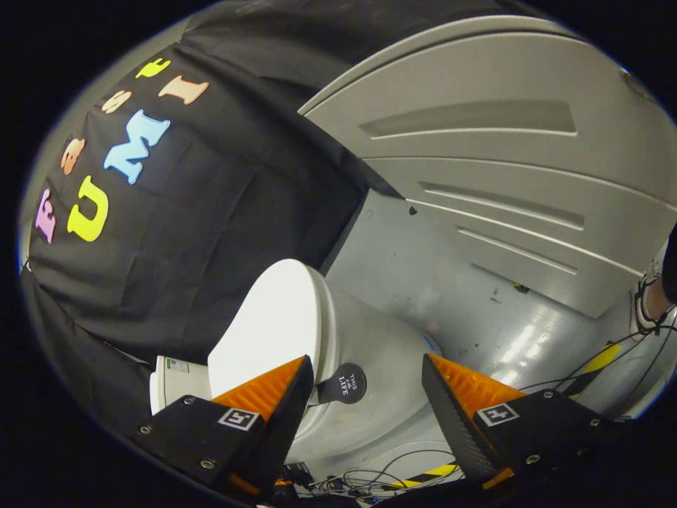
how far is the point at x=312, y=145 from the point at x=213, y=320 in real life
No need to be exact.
43 in.
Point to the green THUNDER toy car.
Green THUNDER toy car not visible.
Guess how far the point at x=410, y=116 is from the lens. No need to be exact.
6 in.
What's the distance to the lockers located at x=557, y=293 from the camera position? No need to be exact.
No lockers visible.
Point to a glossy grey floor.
x=479, y=318
